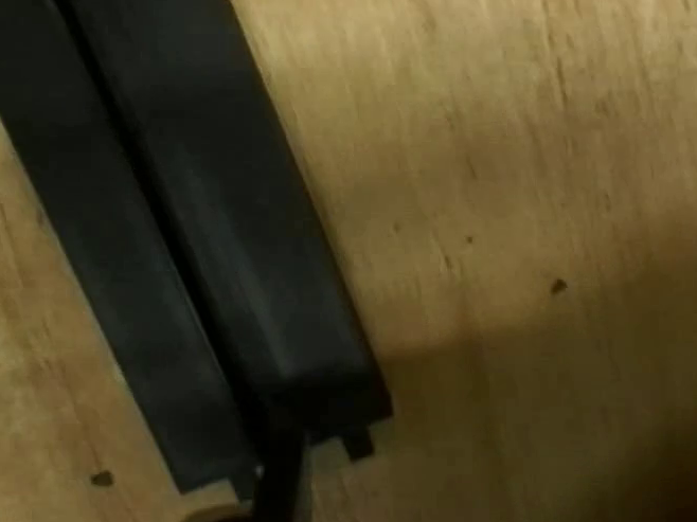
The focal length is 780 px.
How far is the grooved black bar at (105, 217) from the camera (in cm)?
20.3
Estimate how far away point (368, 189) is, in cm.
21.1
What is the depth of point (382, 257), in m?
0.21
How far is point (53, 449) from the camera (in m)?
0.23
